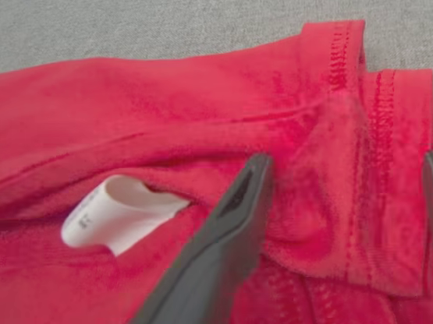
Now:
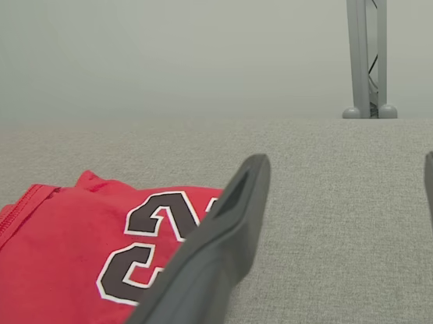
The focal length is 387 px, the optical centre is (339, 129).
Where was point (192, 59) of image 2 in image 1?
out of view
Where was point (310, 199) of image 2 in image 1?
[166, 34]
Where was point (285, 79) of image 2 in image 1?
out of view
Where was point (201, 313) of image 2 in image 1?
on the gripper
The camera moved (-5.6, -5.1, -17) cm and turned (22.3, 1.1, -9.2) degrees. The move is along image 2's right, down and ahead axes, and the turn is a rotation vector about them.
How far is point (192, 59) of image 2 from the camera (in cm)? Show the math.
In image 1: out of view, so can't triangulate
Depth by eye ≈ 80.3 cm
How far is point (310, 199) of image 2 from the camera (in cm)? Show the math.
In image 1: (166, 34)
Lens distortion: small
Without the rotation = (166, 34) rotated by (-22.3, -1.1, 9.2) degrees = (168, 160)
Shift in x = 168 − 310 = -142 px
Pixels from centre = 168 − 339 = -171 px
Depth = (focal length × move right − pixels from centre × move ahead) ÷ shift = (387 × (-5.6) − (-171) × (-17)) ÷ (-142) = (-2167.2 − 2907) ÷ (-142) = -5074.2 ÷ (-142) = 35.7 cm
